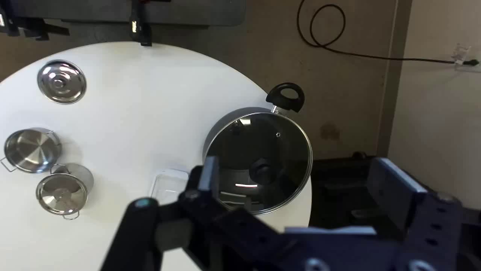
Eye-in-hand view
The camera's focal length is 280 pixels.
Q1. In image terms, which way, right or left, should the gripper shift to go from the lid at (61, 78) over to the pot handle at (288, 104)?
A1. right

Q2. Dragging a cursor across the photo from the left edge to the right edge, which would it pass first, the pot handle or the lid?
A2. the lid

